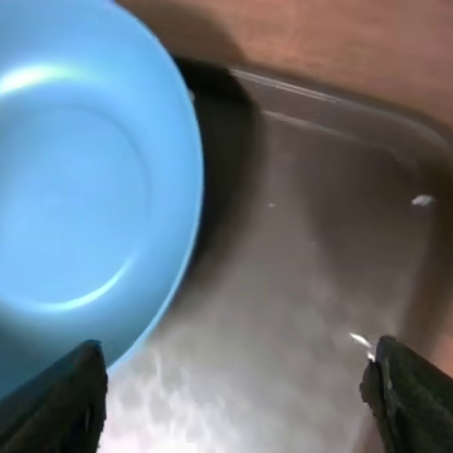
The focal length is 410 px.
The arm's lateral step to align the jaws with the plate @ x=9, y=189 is 5.2in to the left.
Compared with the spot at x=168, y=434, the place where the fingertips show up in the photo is higher.
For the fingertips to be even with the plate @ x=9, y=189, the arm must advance 6.1in.
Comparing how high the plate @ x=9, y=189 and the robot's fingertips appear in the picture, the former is higher.
